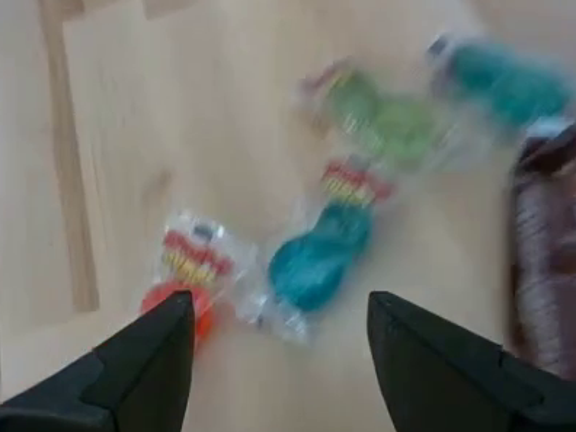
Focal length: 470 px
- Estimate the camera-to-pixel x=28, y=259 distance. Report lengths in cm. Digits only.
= 18.3
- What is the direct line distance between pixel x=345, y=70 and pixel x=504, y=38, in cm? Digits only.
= 6.4
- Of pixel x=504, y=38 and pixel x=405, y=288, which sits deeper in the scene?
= pixel x=504, y=38
